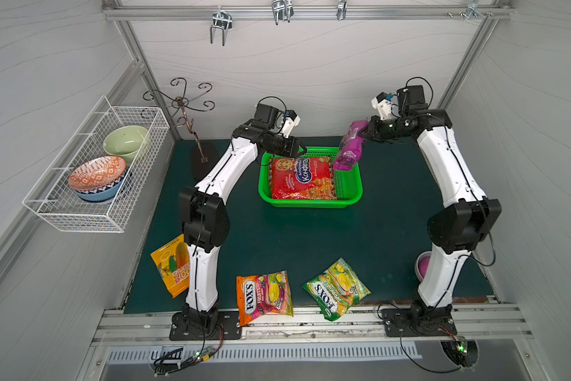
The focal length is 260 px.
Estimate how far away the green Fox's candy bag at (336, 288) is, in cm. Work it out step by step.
Opposite edges: (317, 303), (356, 273)
Real size ≈ 14.8 cm
Size in the image = √((356 - 317)² + (303 - 273)²) = 49 px
Depth = focal length × real size / size in the image = 260 × 14.8 / 49 = 78.5 cm
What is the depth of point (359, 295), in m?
0.781
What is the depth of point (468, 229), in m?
0.536
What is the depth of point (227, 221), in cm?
57.0
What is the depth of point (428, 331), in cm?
69.3
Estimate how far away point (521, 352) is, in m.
0.713
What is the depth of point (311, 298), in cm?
79.1
